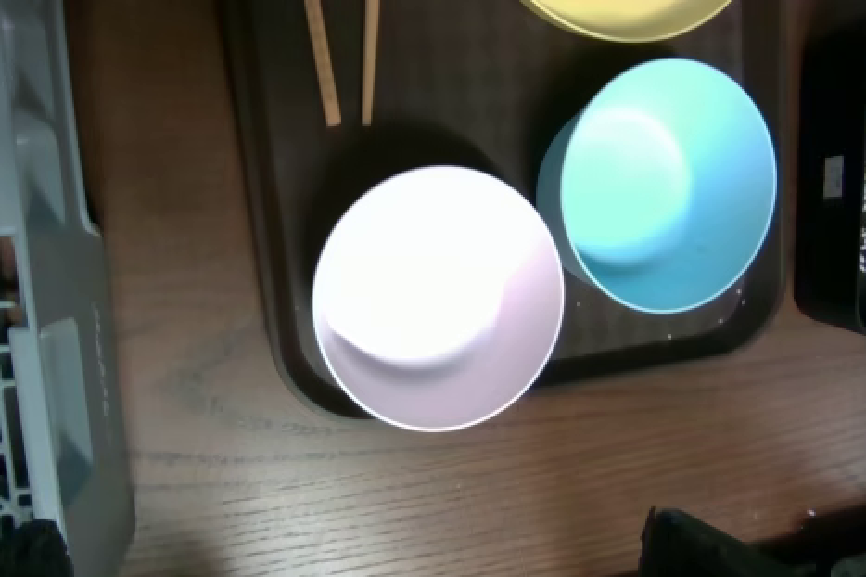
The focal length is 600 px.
Are my fingertips within 11 cm of the wooden chopstick near column 327, row 64? Write 1 for yes and 0 for no. -> 0
Can you confirm the jaws are lined up with the white bowl near column 438, row 286 to within 5 cm? Write 1 for yes and 0 for no. -> 0
Is the blue bowl near column 657, row 192 still farther away than 13 cm along the line the tool tip is pointing? Write 1 for yes and 0 for no. -> 1
What lateral offset separates the blue bowl near column 657, row 192 from the gripper's fingertips, in centimetres? Answer in a sentence. -> I'd say 17.5 cm right.
How far ahead, along the approach direction, is the white bowl near column 438, row 286 from the gripper fingers, in centimetres? Tell me briefly. -> 22.2 cm forward.
